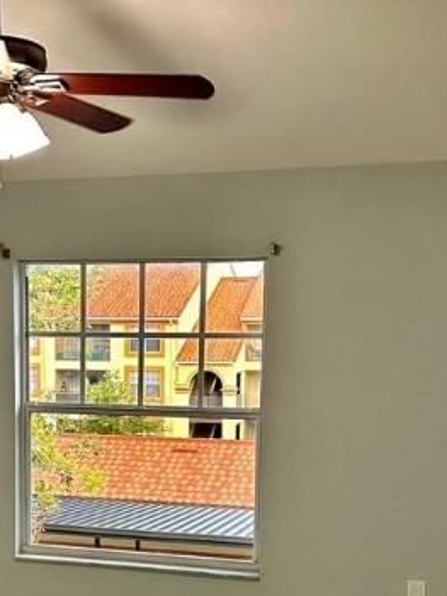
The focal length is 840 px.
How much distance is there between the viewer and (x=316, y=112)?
3.57 meters

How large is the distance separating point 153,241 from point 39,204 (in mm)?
608

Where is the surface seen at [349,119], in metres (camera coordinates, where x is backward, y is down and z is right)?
(-3.61, -0.69, 0.49)

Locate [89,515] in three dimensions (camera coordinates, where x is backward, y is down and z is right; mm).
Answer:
(-4205, 1115, -688)

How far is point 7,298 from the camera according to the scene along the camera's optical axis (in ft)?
13.8

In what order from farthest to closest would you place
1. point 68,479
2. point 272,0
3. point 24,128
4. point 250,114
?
point 68,479 > point 250,114 > point 272,0 > point 24,128

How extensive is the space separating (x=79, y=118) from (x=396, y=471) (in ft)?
7.16

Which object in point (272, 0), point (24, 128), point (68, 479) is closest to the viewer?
point (24, 128)

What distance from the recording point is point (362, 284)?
390 cm

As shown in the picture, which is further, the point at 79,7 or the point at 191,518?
the point at 191,518

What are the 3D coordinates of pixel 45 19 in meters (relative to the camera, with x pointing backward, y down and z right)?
(-2.94, -0.91, -0.60)

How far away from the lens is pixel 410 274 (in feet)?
12.7

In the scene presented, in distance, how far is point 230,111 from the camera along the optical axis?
3.57m

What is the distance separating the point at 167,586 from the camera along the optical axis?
3987mm

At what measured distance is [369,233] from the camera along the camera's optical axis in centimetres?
392

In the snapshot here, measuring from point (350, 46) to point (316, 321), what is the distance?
126cm

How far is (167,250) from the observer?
4.09 m

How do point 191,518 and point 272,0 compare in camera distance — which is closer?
point 272,0

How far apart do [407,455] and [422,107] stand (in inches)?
57.2

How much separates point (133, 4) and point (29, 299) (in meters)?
1.86

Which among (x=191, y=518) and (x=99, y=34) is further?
(x=191, y=518)

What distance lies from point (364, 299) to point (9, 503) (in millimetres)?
2009

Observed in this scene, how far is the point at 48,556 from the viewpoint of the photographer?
4.13 meters
